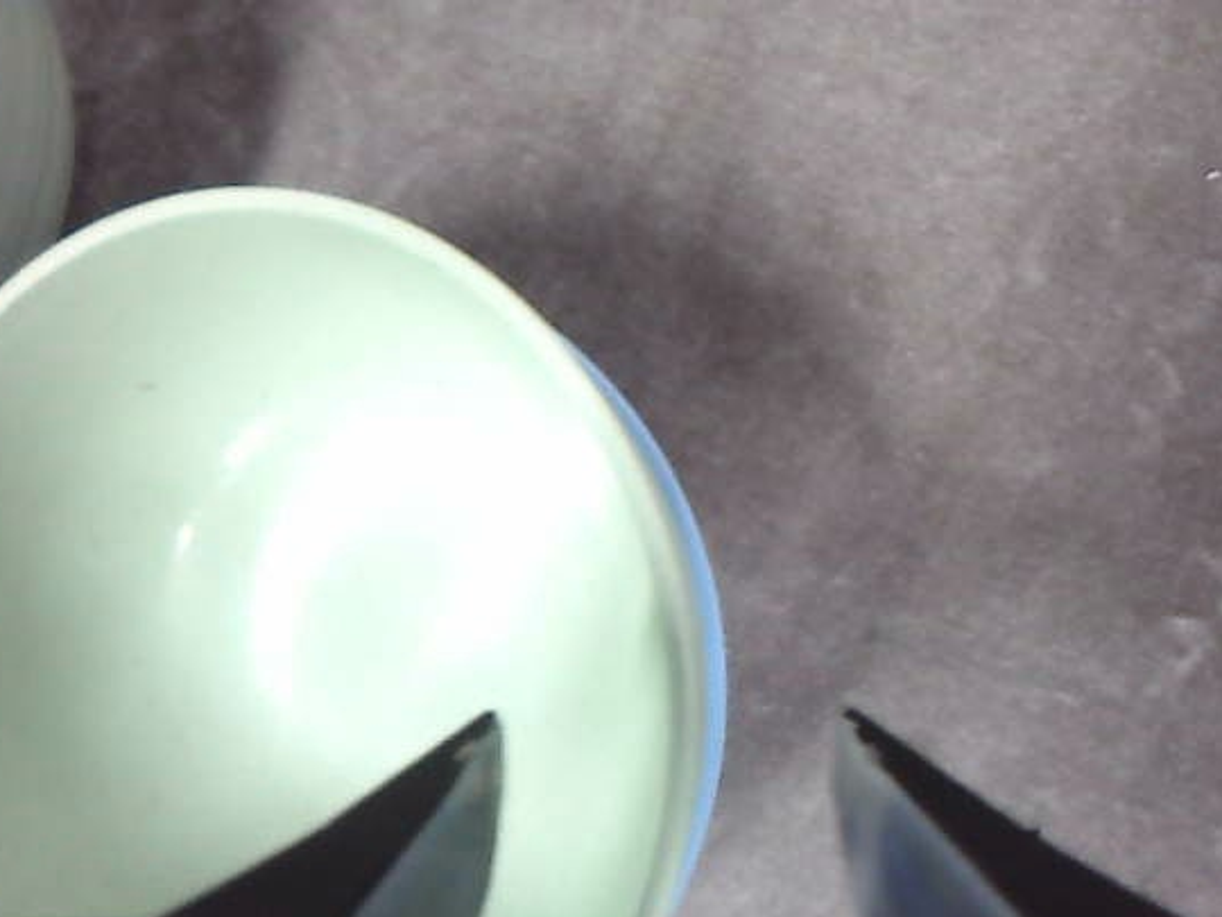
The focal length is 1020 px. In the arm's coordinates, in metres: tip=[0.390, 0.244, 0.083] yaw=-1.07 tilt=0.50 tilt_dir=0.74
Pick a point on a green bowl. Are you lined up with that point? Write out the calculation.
Green bowl: at (290, 612)
Where the gripper would land: (671, 737)
Offset right in the image ~ -0.079 m
Offset up in the image ~ 0.017 m
Image right, in the arm's axes = (cos(yaw), sin(yaw)) = (cos(-1.07), sin(-1.07)) = (0.480, -0.877)
Image up, in the arm's axes = (-sin(yaw), cos(yaw)) = (0.877, 0.480)
Move = offset right * image right + offset up * image up = -0.079 * (0.480, -0.877) + 0.017 * (0.877, 0.480) = (-0.023, 0.077) m
Target = tip + move = (0.390, 0.244) + (-0.023, 0.077) = (0.367, 0.321) m
Distance to move = sqrt((-0.023)**2 + 0.077**2) = 0.080 m
Lined up (within 0.02 m)? 0.080 >= 0.02, so no
